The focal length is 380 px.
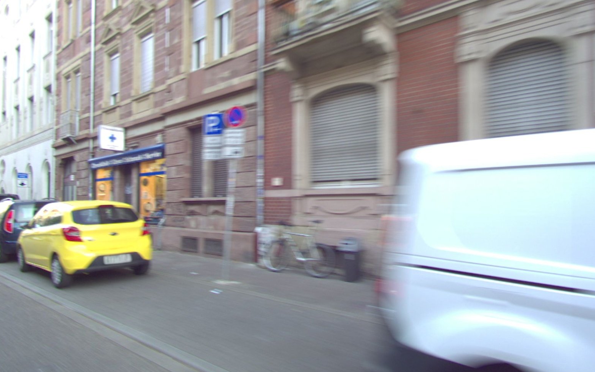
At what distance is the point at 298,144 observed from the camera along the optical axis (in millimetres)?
8131

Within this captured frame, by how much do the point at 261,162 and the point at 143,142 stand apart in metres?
5.82

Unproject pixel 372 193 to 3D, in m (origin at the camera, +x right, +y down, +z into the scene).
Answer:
(1.38, 0.13, 6.95)

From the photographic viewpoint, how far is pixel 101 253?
6.64 metres

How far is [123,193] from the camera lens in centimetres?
1394

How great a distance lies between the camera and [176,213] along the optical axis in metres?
10.9

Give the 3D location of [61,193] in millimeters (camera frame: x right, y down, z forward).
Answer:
(-11086, 359, 17775)

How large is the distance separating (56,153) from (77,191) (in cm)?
339

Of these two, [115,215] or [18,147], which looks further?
[18,147]

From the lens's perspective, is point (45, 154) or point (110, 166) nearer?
point (110, 166)

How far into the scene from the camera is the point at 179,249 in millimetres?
10694

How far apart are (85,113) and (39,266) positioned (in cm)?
1021

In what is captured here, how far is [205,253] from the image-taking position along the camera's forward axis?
9.80 m

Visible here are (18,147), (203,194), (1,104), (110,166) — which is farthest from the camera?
(1,104)

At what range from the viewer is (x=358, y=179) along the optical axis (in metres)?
7.48

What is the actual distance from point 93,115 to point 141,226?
10135mm

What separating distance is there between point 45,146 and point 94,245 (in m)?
15.9

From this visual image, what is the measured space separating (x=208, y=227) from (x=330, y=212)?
3885 mm

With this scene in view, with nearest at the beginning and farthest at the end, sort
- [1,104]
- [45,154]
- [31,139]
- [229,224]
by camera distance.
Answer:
1. [229,224]
2. [45,154]
3. [31,139]
4. [1,104]

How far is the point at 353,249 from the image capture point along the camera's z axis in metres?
6.63

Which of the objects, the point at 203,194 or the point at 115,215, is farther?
the point at 203,194

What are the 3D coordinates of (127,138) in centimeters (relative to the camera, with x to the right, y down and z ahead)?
(-596, -163, 1334)

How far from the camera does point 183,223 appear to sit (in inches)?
420
